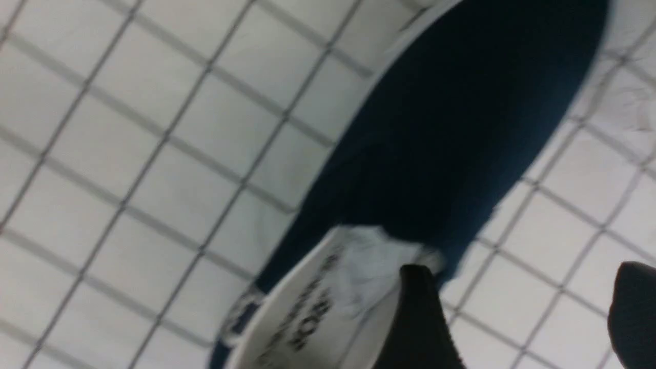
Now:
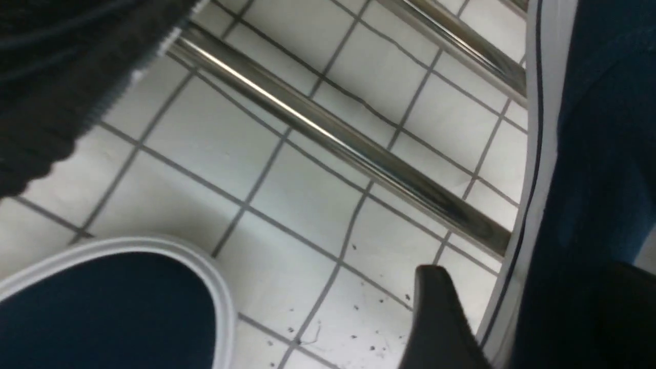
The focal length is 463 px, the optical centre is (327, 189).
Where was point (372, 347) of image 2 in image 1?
out of view
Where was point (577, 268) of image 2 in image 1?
moved
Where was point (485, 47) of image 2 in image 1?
out of view
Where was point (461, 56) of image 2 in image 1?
out of view
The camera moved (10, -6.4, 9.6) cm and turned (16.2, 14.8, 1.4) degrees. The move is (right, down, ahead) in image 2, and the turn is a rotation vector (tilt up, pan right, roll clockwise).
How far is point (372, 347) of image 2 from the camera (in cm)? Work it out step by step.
Match in image 1: out of view, so can't triangulate
Depth ≈ 20.1 cm
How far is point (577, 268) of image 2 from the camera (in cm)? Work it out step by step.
Match in image 1: it moved, so can't triangulate
Depth ≈ 10.3 cm
